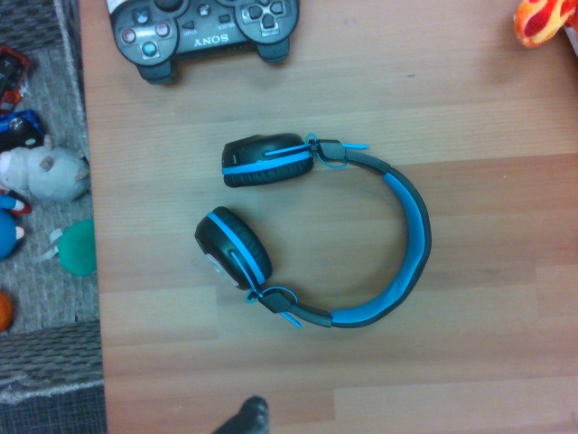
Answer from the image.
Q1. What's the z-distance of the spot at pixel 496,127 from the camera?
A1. 43.6 centimeters

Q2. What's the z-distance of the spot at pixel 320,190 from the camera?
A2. 43.6 centimeters

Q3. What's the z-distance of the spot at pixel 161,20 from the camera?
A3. 39.7 centimeters

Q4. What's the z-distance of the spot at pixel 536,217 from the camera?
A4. 43.4 centimeters

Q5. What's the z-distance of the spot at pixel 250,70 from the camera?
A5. 43.9 centimeters

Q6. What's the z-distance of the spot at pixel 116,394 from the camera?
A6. 43.5 centimeters

